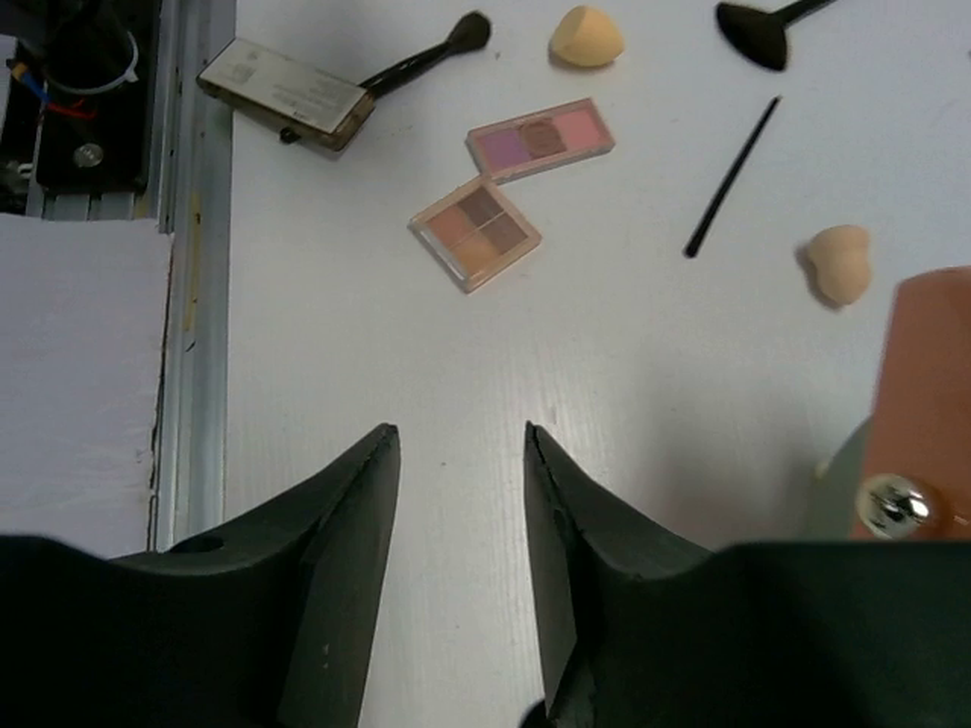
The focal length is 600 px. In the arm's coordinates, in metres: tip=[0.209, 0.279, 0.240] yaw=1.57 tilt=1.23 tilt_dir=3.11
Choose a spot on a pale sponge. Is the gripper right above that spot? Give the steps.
Pale sponge: pixel (838, 251)
Where the gripper would land: (440, 525)
Error right in the image ~ 0.275 m
Error up in the image ~ 0.191 m
Image right, in the arm's axes = (cos(yaw), sin(yaw)) = (cos(1.57), sin(1.57)) = (0.001, 1.000)
Image up, in the arm's axes = (-sin(yaw), cos(yaw)) = (-1.000, 0.001)
Move = error right * image right + error up * image up = 0.275 * (0.001, 1.000) + 0.191 * (-1.000, 0.001) = (-0.191, 0.275) m
New position = tip + move = (0.209, 0.279) + (-0.191, 0.275) = (0.018, 0.554) m
Length of the move = sqrt((-0.191)**2 + 0.275**2) = 0.335 m
Lined up (within 0.02 m)? 0.335 >= 0.02, so no
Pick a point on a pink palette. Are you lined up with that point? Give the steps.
Pink palette: pixel (562, 135)
Where the gripper would land: (440, 525)
Error right in the image ~ 0.083 m
Error up in the image ~ 0.293 m
Image right, in the arm's axes = (cos(yaw), sin(yaw)) = (cos(1.57), sin(1.57)) = (0.001, 1.000)
Image up, in the arm's axes = (-sin(yaw), cos(yaw)) = (-1.000, 0.001)
Move = error right * image right + error up * image up = 0.083 * (0.001, 1.000) + 0.293 * (-1.000, 0.001) = (-0.293, 0.083) m
New position = tip + move = (0.209, 0.279) + (-0.293, 0.083) = (-0.084, 0.362) m
Length of the move = sqrt((-0.293)**2 + 0.083**2) = 0.305 m
Lined up (within 0.02 m)? 0.305 >= 0.02, so no
